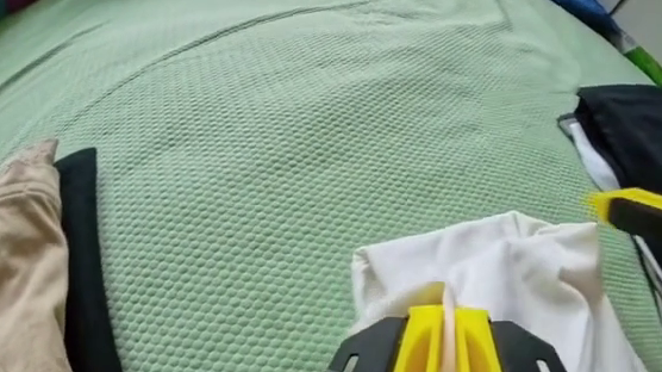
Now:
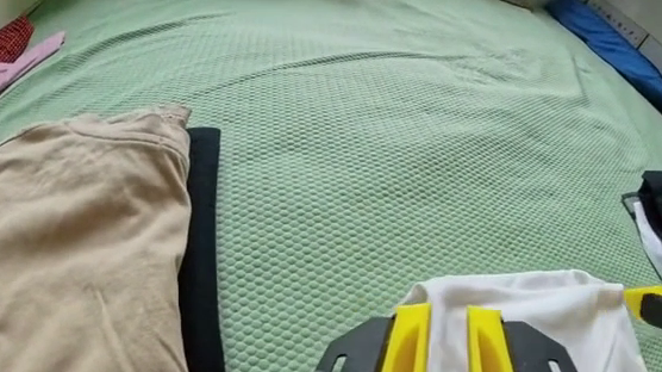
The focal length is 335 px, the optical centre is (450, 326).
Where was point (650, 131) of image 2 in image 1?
[583, 49]
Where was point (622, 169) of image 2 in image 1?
[554, 91]
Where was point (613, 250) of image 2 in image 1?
[552, 180]
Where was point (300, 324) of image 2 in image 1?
[203, 338]
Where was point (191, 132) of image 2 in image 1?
[60, 165]
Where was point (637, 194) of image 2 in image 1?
[574, 115]
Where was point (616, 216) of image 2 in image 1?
[552, 142]
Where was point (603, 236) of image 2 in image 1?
[538, 166]
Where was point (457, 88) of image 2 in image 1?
[356, 35]
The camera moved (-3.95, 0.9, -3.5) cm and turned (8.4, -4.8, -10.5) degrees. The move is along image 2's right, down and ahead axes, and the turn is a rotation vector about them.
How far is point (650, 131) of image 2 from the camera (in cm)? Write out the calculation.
Same point in image 1: (583, 49)
Lens distortion: too large to triangulate
Depth ≈ 74.7 cm
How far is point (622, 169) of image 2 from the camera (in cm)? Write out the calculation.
Same point in image 1: (554, 91)
Lens distortion: too large to triangulate
Depth ≈ 52.7 cm
